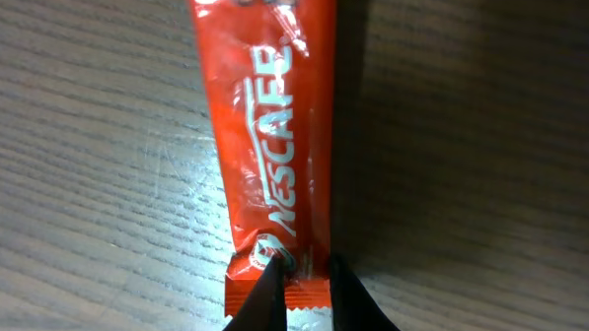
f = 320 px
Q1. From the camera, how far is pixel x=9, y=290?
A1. About 4.8 in.

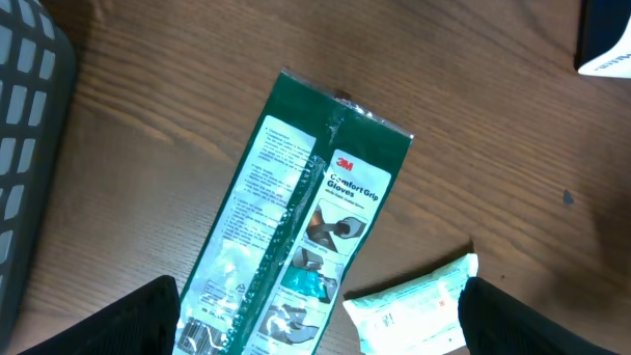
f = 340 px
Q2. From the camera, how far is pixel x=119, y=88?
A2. About 12.0 in.

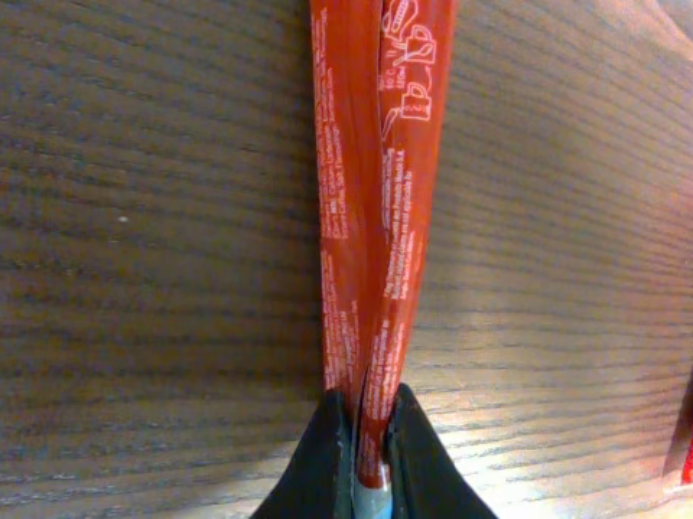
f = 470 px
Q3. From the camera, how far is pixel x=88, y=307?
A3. About 3.0 in.

